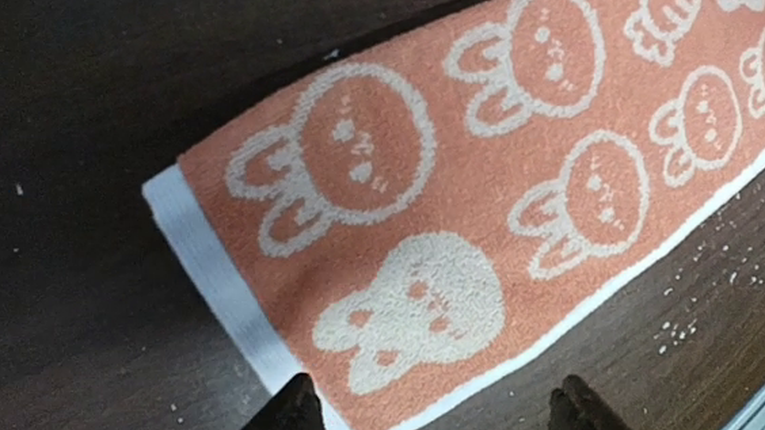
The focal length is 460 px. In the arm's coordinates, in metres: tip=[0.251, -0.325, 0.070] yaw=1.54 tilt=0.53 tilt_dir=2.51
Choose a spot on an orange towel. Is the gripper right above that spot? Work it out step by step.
Orange towel: at (407, 223)
Spot straight below the gripper: (383, 321)
Offset right in the image ~ 0.009 m
Offset up in the image ~ 0.033 m
Image right, in the arm's axes = (cos(yaw), sin(yaw)) = (cos(1.54), sin(1.54)) = (0.031, 1.000)
Image up, in the arm's axes = (-sin(yaw), cos(yaw)) = (-1.000, 0.031)
Move = offset right * image right + offset up * image up = 0.009 * (0.031, 1.000) + 0.033 * (-1.000, 0.031) = (-0.033, 0.010) m
New position = tip + move = (0.251, -0.325) + (-0.033, 0.010) = (0.218, -0.315) m
Distance to move = sqrt((-0.033)**2 + 0.010**2) = 0.034 m
Lined up (within 0.02 m)? 0.034 >= 0.02, so no
